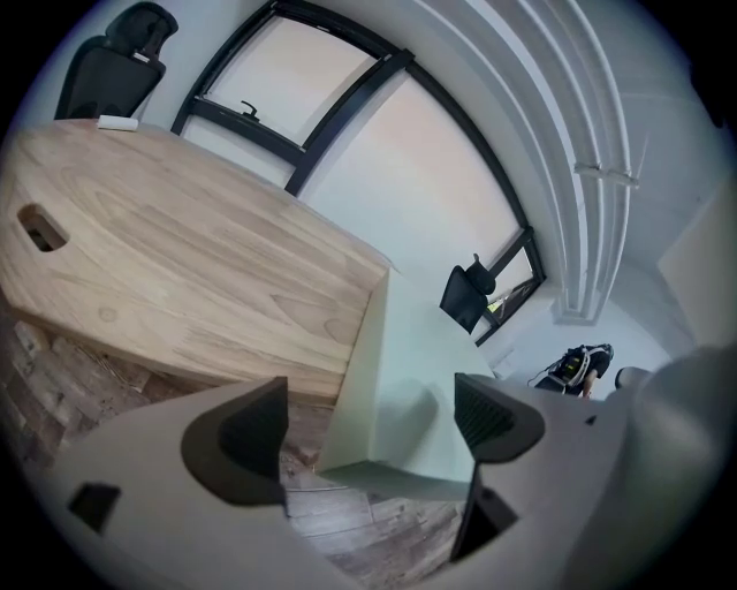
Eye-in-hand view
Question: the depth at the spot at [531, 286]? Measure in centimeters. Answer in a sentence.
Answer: The range from the camera to the spot at [531, 286] is 157.9 cm.

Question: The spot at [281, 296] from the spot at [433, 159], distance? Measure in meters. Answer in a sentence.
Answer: As the crow flies, the spot at [281, 296] to the spot at [433, 159] is 1.165 m.

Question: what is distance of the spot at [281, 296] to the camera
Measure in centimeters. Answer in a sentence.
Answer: In this image, the depth of the spot at [281, 296] is roughly 16.4 cm.

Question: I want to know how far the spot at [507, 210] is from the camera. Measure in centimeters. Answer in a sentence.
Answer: The spot at [507, 210] lies at roughly 110.1 cm from the camera.

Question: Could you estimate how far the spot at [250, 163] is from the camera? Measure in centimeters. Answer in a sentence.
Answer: Relative to the camera, the spot at [250, 163] sits at a depth of 68.0 cm.

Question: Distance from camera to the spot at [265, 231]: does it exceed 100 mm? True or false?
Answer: True.

